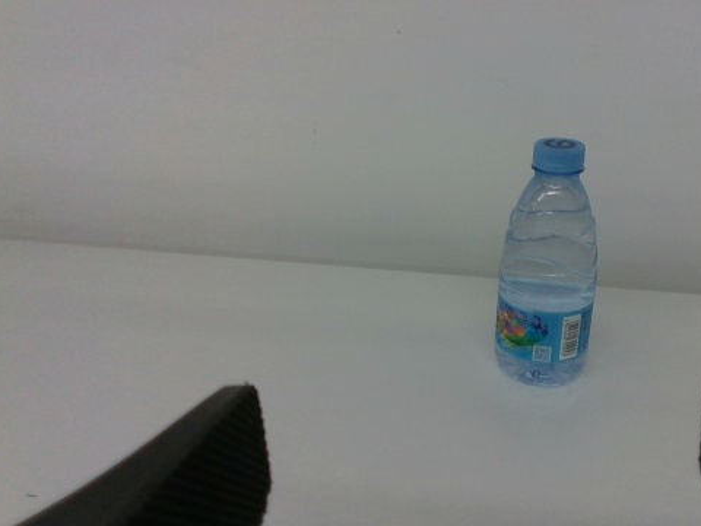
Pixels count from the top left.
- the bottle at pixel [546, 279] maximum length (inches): 6.8
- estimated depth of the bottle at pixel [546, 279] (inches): 17.4
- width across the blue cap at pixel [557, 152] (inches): 1.3
